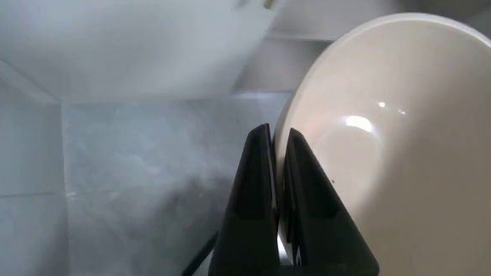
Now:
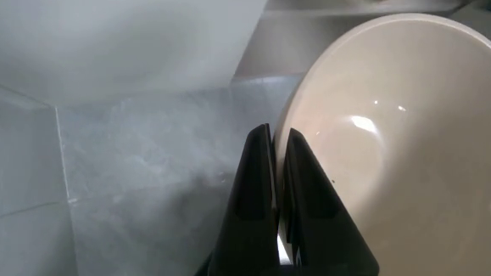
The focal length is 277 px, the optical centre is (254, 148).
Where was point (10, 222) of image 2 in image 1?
[19, 203]
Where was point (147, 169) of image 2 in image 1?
[144, 169]
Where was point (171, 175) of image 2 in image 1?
[167, 176]
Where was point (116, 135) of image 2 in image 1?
[118, 135]
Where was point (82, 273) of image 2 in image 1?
[74, 266]
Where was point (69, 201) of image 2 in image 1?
[68, 195]
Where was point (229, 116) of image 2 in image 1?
[224, 125]
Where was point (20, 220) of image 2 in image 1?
[26, 204]
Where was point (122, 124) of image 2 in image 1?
[124, 125]
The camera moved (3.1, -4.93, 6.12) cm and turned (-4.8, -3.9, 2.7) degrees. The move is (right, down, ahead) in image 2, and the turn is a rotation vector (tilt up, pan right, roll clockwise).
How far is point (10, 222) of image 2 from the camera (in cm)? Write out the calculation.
In image 1: (19, 203)
Lens distortion: small
Without the rotation = (19, 203) rotated by (4.8, 3.9, -2.7) degrees = (55, 187)
Parallax in x = 55 - 10 = 45 px
Pixels from centre = 55 - 254 = -199 px
Depth = (focal length · move right - pixels from centre · move ahead) / parallax = (277 · 3.1 - (-199) · 6.12) / 45 = (858.7 - (-1217.88)) / 45 = 2076.58 / 45 = 46.1 cm
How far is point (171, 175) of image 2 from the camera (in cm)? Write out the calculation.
In image 1: (167, 176)
Lens distortion: small
Without the rotation = (167, 176) rotated by (4.8, 3.9, -2.7) degrees = (189, 156)
Parallax in y = 156 - 175 = -19 px
Pixels from centre = 156 - 148 = 8 px
Depth = (focal length · move down - pixels from centre · move ahead) / parallax = (277 · (-4.93) - 8 · 6.12) / (-19) = (-1365.61 - 48.96) / (-19) = -1414.57 / (-19) = 74.5 cm
